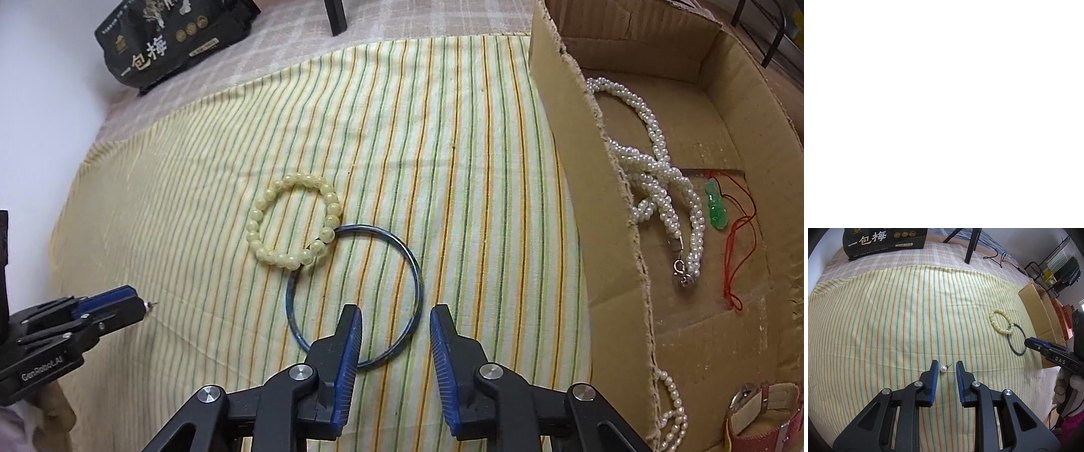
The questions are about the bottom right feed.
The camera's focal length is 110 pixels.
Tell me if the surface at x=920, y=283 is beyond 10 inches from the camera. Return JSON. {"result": false}
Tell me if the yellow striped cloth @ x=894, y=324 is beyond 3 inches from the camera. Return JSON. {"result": true}
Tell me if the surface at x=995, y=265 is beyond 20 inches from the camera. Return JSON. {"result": false}
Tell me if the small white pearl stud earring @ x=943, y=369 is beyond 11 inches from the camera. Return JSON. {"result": false}
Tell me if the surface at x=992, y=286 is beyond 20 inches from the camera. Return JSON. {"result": false}
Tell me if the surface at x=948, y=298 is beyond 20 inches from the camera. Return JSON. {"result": false}
